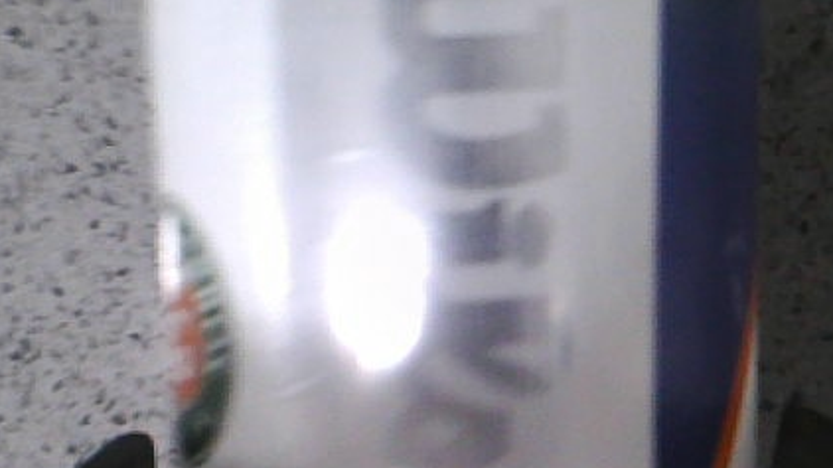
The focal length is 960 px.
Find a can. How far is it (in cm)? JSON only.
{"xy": [451, 4], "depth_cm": 7.3}
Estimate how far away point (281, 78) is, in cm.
7.6
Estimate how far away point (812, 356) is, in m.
0.149
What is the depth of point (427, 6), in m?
0.073
